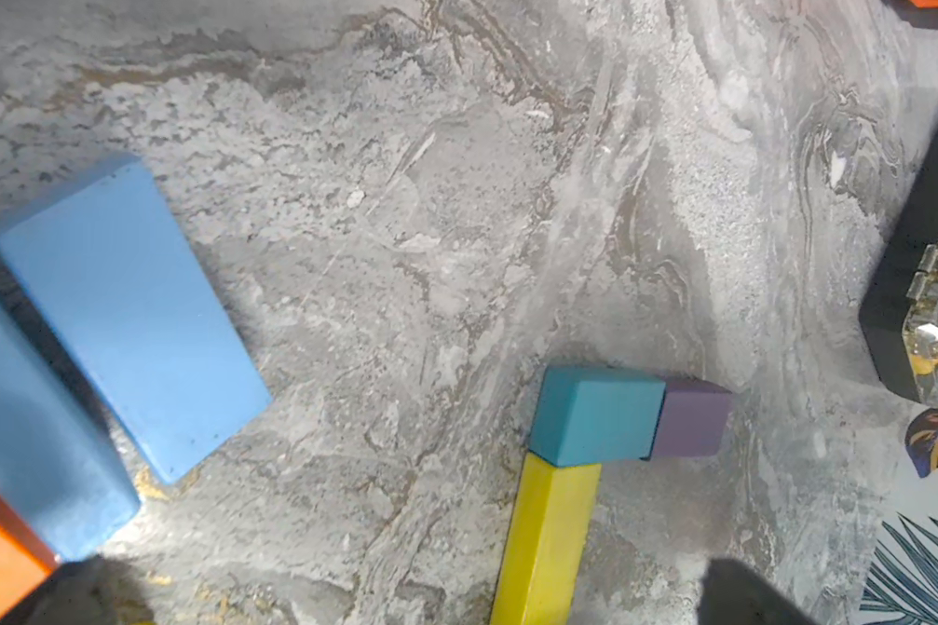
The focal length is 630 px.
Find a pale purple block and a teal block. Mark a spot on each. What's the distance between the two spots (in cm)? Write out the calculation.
Pale purple block: pixel (690, 418), depth: about 26.6 cm
Teal block: pixel (597, 415), depth: about 22.4 cm
Gap across the image: about 5.4 cm
Depth gap = 26.6 - 22.4 = 4.2 cm
Straight-line distance = sqrt(gap across the image^2 + depth gap^2) = sqrt(5.4^2 + 4.2^2) = 6.8 cm
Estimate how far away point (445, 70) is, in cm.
17.6
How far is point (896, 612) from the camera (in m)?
0.574
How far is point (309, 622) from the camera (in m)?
0.181
